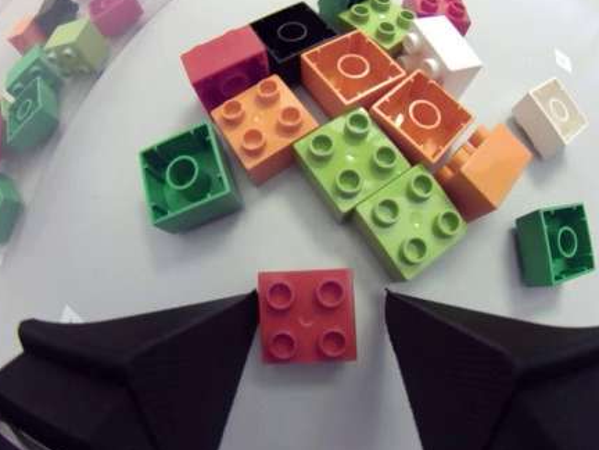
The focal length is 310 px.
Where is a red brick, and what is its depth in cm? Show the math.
Position in the image: (305, 336)
Edges: (260, 319), (354, 314)
Size in pixels = √((354 − 260)² + (319 − 314)²) = 94 px
True size ≈ 3.1 cm
Depth = focal length × true size / size in pixels = 310 × 3.1 / 94 = 10.2 cm
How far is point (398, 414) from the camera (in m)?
0.108
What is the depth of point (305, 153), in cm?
11.0
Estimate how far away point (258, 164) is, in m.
0.111
